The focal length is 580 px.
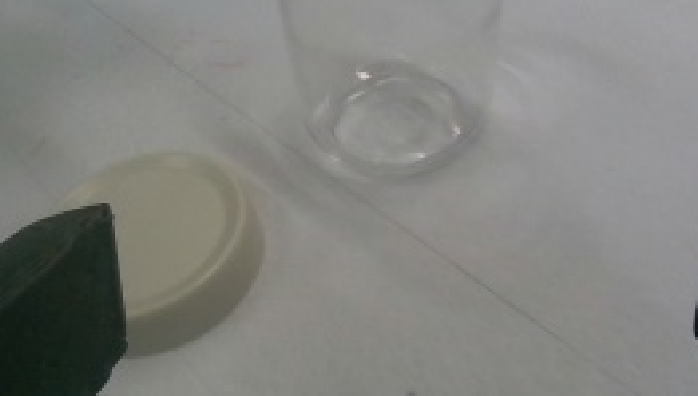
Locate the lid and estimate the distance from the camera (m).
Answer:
[177, 242], 0.213 m

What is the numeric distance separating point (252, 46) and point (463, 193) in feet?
0.52

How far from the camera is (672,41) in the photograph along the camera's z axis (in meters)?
0.29

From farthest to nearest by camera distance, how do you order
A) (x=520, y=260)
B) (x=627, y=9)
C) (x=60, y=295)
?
(x=627, y=9), (x=520, y=260), (x=60, y=295)

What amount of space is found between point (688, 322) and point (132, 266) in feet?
0.62

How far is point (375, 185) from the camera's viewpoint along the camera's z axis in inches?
9.70

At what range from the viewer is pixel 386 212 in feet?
0.77

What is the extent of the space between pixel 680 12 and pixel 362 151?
19.4 cm

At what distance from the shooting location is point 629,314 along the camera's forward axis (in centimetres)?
19.5

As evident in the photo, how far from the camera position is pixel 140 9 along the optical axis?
366 millimetres

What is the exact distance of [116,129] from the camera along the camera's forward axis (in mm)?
289

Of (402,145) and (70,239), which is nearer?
(70,239)

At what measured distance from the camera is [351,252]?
22.4 cm

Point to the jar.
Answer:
(389,17)

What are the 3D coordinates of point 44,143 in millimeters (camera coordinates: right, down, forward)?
(-151, -27, 287)

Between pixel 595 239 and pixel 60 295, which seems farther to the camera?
pixel 595 239

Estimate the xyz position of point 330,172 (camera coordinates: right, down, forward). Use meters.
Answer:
(-0.008, -0.011, 0.255)

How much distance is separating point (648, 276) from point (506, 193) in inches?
2.37

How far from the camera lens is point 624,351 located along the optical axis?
186 millimetres
